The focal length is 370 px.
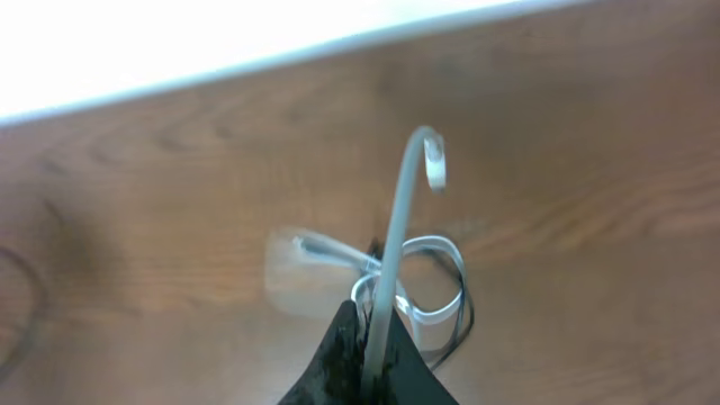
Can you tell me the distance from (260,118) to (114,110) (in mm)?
246

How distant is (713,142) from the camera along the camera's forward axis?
43.6 cm

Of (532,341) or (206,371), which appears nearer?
(532,341)

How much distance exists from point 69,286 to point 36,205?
145mm

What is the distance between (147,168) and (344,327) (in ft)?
1.821

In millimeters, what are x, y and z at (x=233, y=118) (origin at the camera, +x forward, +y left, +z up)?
(536, 181, 121)

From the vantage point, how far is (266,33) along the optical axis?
0.511 meters

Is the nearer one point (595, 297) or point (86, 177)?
point (595, 297)

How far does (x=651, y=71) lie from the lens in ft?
1.542

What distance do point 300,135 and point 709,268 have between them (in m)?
0.510

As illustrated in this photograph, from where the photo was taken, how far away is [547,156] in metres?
0.459

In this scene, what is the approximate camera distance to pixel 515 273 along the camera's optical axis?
0.427 metres

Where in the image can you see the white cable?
(393, 225)

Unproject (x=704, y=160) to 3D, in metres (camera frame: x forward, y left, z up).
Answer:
(0.433, -0.416, 0.048)

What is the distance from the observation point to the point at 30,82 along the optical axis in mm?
534

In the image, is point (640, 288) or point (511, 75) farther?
point (511, 75)

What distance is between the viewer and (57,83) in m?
0.544

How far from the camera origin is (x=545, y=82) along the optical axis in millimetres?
486
